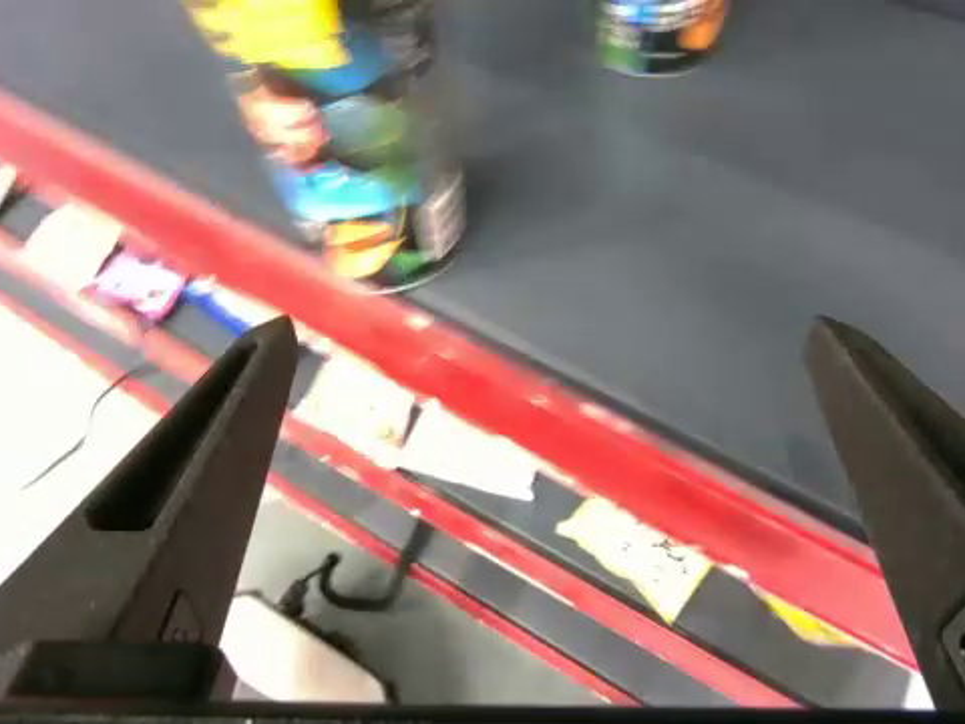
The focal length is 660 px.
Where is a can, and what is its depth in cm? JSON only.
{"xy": [656, 33], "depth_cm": 31.4}
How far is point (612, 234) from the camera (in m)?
0.294
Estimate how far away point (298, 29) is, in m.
0.167
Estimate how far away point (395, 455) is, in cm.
68.8
